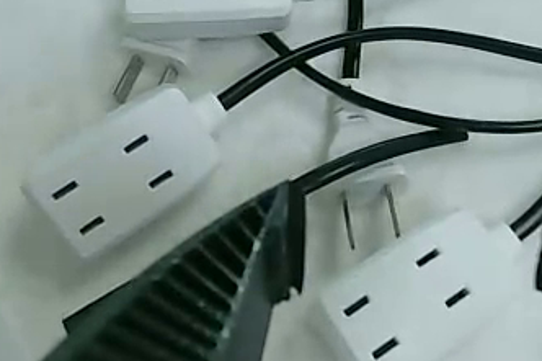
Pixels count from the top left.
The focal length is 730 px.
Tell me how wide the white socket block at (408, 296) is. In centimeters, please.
Roughly 3 cm.
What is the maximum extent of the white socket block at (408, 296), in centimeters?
Roughly 6 cm.
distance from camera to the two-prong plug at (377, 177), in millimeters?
Roughly 205 mm.
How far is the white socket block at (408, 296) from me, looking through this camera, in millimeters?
Roughly 183 mm.
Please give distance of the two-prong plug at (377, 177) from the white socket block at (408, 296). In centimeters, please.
Roughly 4 cm.
